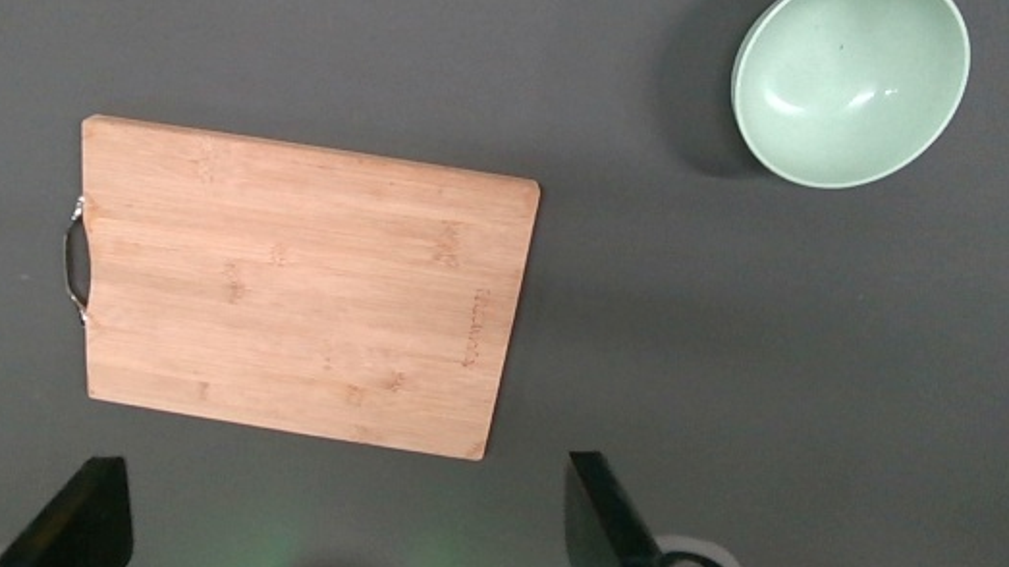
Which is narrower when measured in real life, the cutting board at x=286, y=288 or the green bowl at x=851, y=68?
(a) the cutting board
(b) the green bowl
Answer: (b) the green bowl
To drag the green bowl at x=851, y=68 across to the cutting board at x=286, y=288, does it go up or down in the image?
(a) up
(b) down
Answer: (b) down
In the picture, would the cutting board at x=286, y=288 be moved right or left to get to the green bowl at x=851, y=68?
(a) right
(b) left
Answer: (a) right
